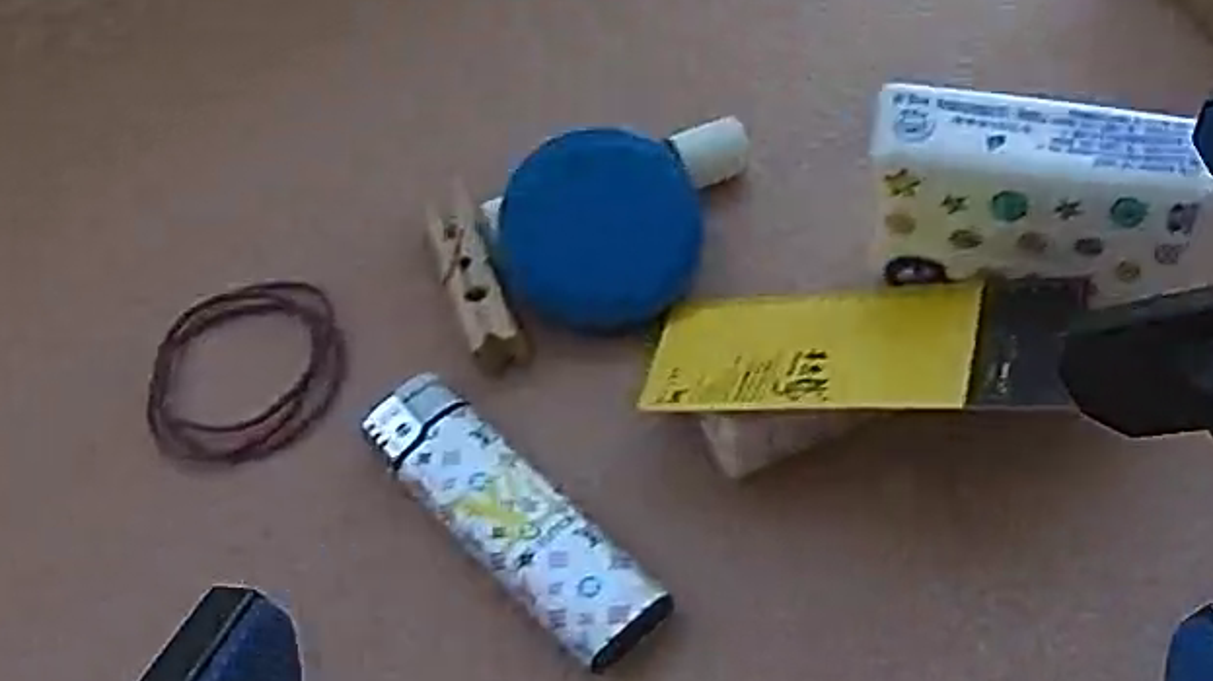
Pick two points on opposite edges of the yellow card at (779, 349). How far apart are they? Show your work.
Actual size ≈ 7.1 cm
Endpoints: (656, 352), (973, 346)
Apparent size = sqrt((973 - 656)^2 + (352 - 346)^2) = 317 px
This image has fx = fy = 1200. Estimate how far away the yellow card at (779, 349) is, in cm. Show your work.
Distance from the camera = focal length * actual size / apparent size = 1200 * 7.1 / 317 = 26.9 cm
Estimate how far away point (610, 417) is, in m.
0.272
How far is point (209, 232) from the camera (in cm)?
31.8
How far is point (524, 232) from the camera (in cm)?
28.1
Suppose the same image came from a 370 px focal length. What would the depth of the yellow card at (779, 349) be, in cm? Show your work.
Distance from the camera = focal length * actual size / apparent size = 370 * 7.1 / 317 = 8.3 cm
